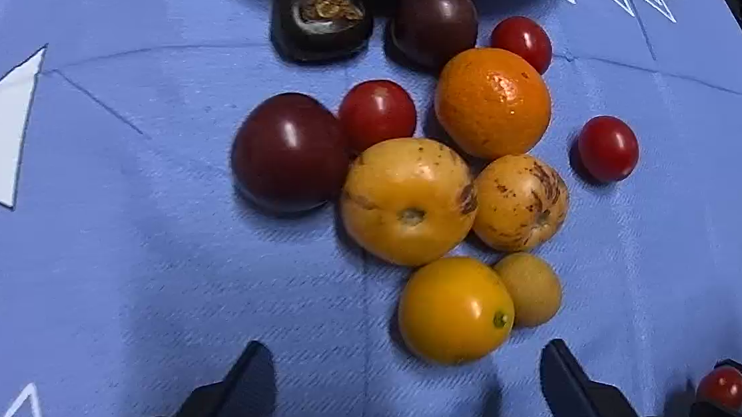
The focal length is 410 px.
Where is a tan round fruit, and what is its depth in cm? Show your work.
Location: (534, 287)
Endpoints: (518, 252), (545, 322)
Apparent span = √((545 - 518)² + (322 - 252)²) = 75 px
True span ≈ 2.8 cm
Distance from the camera = focal length · true span / apparent span = 410 · 2.8 / 75 = 15.3 cm
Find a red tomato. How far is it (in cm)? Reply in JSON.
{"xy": [519, 34], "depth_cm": 16.8}
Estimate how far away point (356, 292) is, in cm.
14.9
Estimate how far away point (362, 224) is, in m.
0.130
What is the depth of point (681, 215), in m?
0.201
